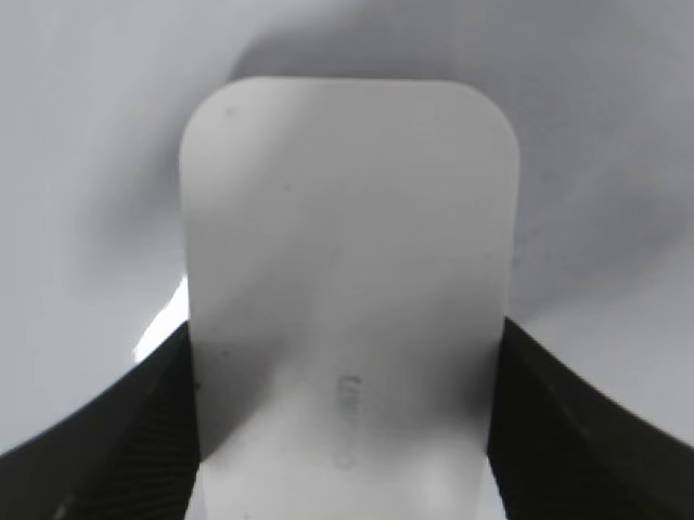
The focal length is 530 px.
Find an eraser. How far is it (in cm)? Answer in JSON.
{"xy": [347, 249], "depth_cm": 10.1}
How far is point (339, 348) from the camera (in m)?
0.11
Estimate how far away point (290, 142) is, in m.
0.10
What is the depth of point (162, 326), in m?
0.15
